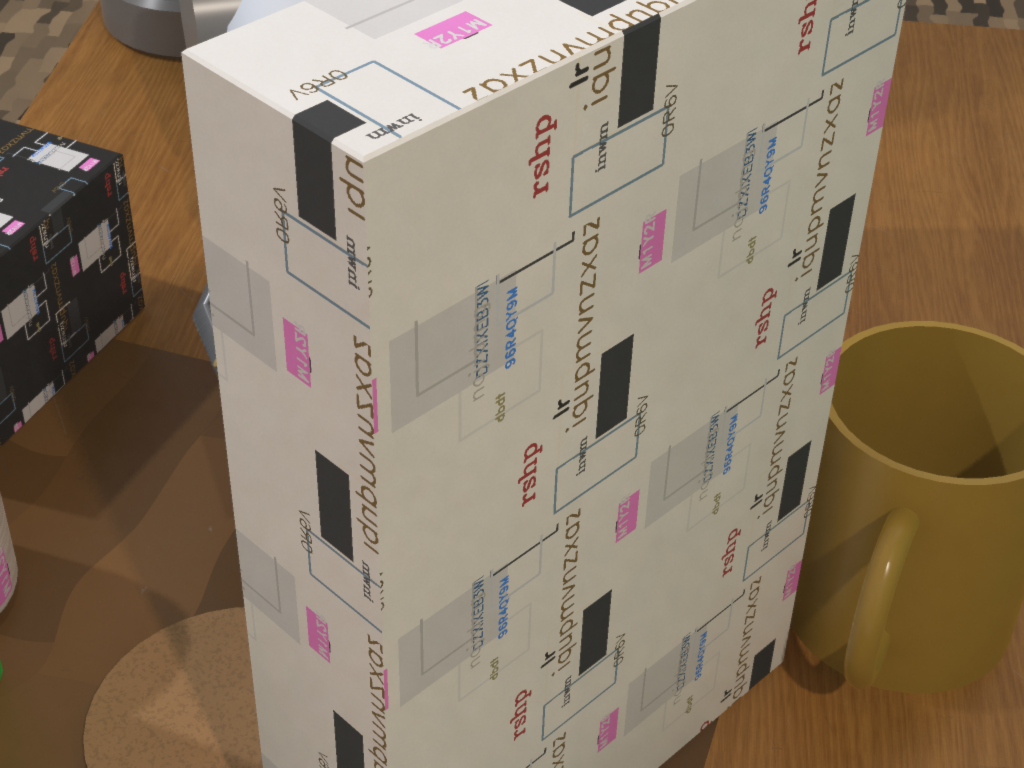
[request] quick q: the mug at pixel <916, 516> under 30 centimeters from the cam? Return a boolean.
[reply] false
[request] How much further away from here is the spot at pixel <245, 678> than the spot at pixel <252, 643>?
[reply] 12.6 centimeters
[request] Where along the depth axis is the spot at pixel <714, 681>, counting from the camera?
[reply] 57.3 centimeters
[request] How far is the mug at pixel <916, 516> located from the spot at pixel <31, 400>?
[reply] 36.0 centimeters
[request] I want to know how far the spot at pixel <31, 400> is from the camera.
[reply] 69.9 centimeters
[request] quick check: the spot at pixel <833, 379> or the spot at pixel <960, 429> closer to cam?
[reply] the spot at pixel <833, 379>
